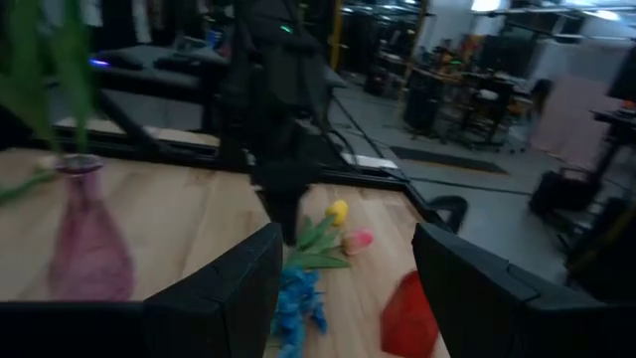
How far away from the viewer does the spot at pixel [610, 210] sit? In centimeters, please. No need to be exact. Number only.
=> 184
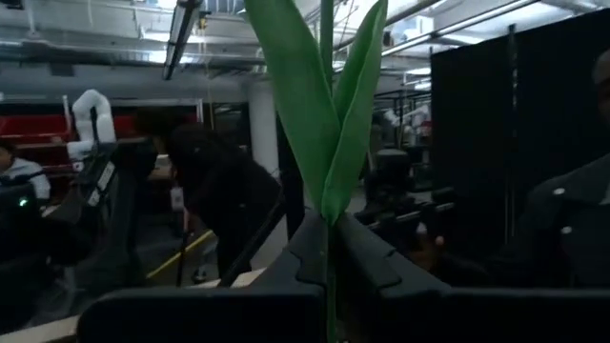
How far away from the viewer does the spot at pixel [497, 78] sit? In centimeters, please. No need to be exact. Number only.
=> 213
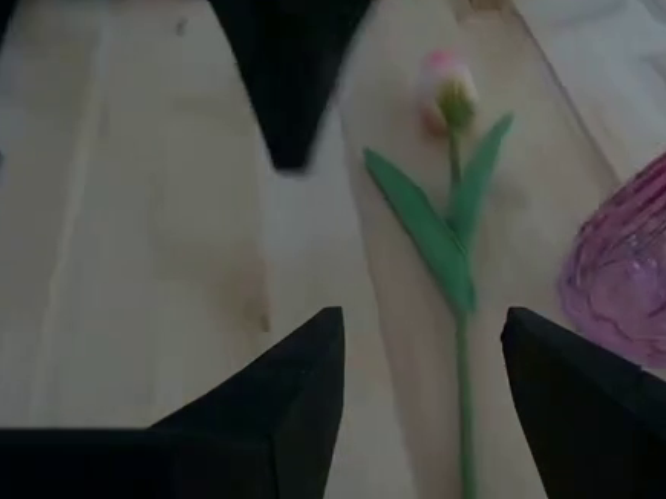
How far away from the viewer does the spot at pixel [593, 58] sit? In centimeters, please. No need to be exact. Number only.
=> 29
